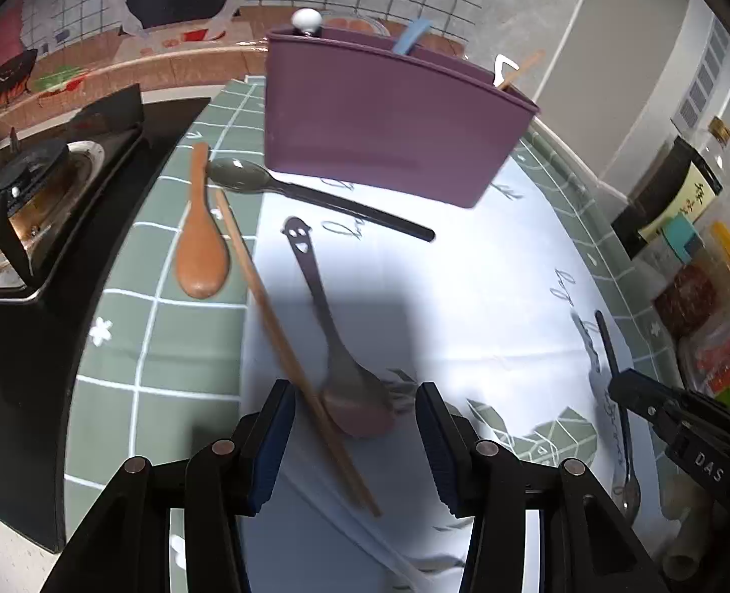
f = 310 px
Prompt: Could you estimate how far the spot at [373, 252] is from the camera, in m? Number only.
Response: 0.187

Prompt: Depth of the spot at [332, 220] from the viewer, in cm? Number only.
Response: 19.4

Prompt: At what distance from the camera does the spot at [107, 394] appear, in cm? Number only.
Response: 9.7

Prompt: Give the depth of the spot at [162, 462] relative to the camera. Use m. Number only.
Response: 0.092

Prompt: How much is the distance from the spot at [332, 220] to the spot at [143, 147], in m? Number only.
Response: 0.190

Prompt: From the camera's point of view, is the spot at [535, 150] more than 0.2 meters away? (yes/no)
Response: Yes

